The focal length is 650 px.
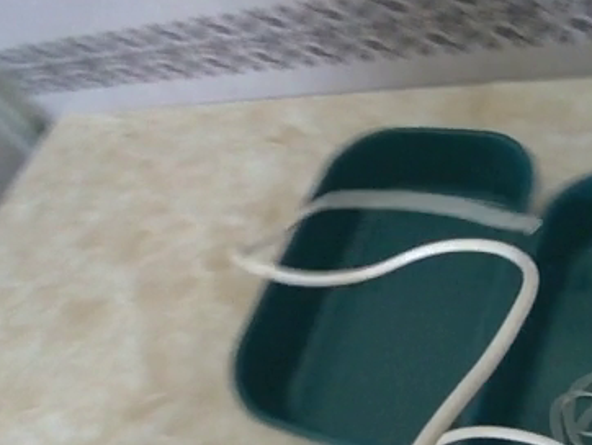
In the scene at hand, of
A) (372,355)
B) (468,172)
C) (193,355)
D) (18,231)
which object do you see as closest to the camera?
(372,355)

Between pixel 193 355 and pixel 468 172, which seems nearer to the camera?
pixel 468 172

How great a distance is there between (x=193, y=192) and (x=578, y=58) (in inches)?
14.84

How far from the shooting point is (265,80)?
68.1 cm

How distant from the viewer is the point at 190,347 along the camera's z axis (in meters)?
0.538

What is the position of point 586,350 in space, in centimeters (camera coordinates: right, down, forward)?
(18.6, 8.2, 39.3)

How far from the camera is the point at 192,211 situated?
641 mm

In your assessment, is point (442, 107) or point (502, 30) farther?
point (442, 107)

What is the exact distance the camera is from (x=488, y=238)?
1.556 feet

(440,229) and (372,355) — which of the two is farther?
(440,229)

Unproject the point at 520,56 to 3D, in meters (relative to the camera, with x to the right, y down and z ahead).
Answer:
(0.193, -0.142, 0.548)

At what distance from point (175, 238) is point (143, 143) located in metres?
0.168

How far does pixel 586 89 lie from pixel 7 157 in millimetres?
697

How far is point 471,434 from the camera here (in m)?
0.337

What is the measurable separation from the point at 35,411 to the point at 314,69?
406mm

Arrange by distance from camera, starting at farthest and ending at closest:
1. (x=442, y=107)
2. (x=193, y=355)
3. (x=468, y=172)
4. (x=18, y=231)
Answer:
(x=18, y=231) → (x=442, y=107) → (x=193, y=355) → (x=468, y=172)

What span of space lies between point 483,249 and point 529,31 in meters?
0.198

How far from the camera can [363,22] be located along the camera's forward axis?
579 mm

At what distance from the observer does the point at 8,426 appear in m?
0.569

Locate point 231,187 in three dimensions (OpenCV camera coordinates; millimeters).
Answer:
(-62, -33, 639)

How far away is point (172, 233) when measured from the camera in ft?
2.080

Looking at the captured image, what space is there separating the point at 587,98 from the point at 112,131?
530 mm

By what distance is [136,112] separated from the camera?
79.3 centimetres
